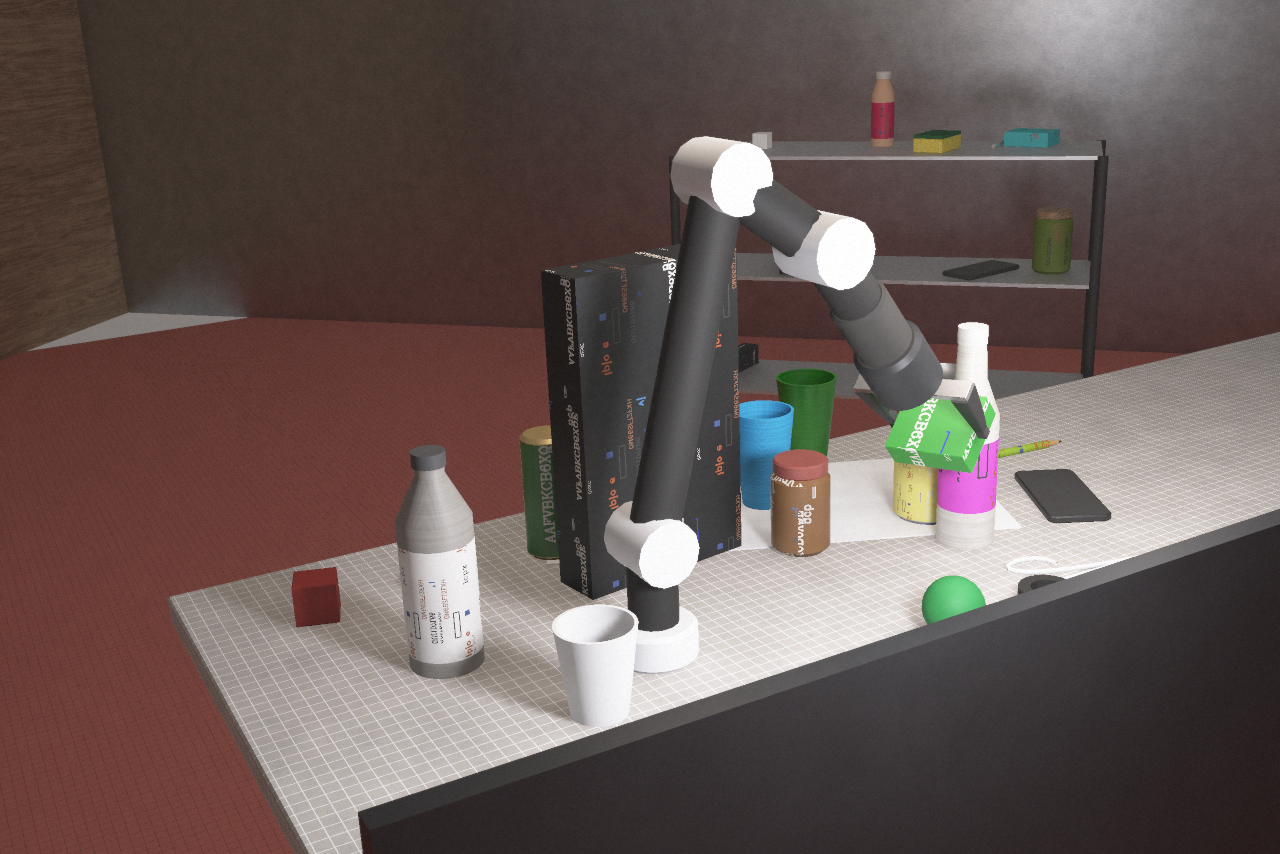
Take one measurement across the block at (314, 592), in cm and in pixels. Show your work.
Real size ≈ 5.2 cm
Opposite edges: (312, 570), (319, 624)
Size in the image = √((319 - 312)² + (624 - 570)²) = 54 px
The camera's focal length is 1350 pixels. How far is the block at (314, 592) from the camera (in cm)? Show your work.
Depth = focal length × real size / size in the image = 1350 × 5.2 / 54 = 130.0 cm
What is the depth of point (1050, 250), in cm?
261.3
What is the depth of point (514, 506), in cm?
354.7
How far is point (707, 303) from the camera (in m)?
1.118
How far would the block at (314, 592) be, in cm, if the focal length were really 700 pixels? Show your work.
Depth = focal length × real size / size in the image = 700 × 5.2 / 54 = 67.4 cm
